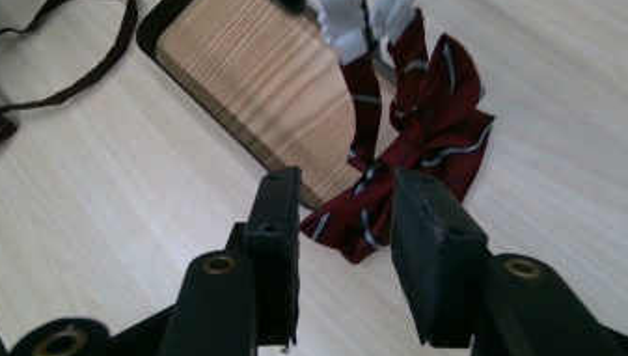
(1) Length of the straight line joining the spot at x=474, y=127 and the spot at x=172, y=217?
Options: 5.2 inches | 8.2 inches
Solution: 8.2 inches
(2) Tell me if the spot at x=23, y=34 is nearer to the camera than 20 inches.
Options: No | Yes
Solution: Yes
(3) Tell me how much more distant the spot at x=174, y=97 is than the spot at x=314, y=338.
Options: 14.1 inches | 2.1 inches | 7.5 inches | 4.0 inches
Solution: 2.1 inches
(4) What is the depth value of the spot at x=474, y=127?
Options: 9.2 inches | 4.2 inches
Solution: 9.2 inches
